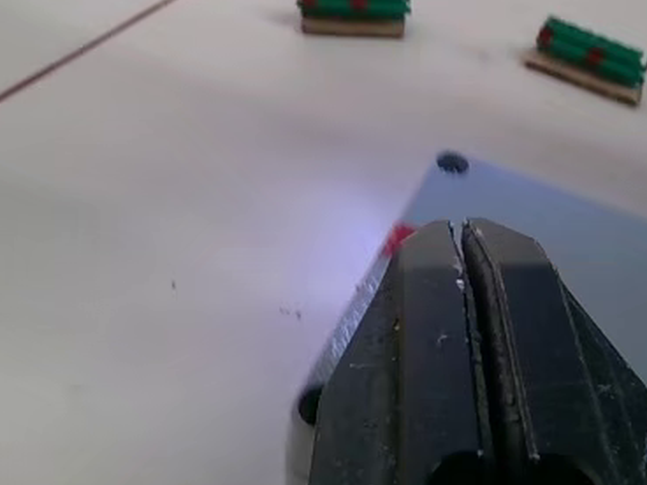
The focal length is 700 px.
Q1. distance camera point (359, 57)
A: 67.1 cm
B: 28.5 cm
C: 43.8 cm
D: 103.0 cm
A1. B

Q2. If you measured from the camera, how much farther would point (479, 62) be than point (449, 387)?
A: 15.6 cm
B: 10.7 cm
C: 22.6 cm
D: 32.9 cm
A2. C

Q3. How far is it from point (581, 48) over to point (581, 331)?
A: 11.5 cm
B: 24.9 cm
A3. B

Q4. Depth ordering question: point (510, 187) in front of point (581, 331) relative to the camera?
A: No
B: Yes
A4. A

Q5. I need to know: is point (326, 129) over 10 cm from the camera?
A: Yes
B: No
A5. A

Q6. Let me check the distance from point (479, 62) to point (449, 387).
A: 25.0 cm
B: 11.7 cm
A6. A

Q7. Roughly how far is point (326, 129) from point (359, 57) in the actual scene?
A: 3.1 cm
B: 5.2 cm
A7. B

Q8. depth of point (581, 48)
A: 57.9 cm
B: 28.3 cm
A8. B

